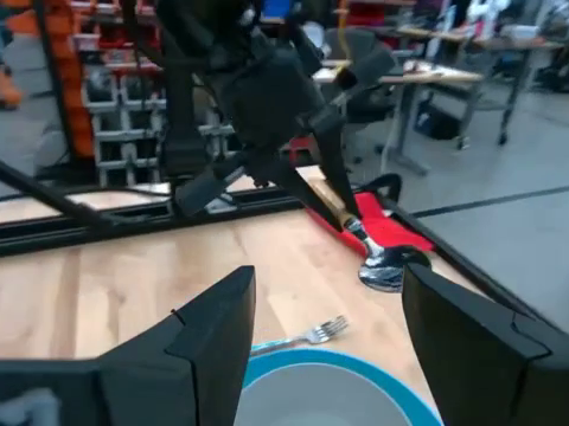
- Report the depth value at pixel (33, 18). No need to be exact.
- It's roughly 7 ft from the lens.
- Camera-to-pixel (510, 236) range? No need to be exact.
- Pixel (510, 236) sits about 7 ft away.
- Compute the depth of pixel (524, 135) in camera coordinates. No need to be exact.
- Maybe 13 ft.
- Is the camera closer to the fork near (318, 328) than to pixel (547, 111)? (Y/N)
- Y
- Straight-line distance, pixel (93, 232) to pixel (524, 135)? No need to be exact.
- Looks like 15 ft.
